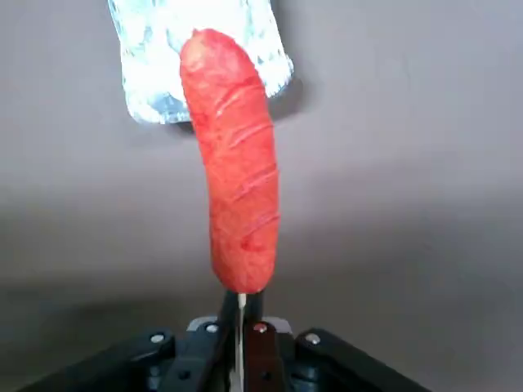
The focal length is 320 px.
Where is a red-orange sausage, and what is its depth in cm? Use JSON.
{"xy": [224, 90], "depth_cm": 9.7}
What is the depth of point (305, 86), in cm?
31.1
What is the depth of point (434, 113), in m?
0.299
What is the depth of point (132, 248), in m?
0.375
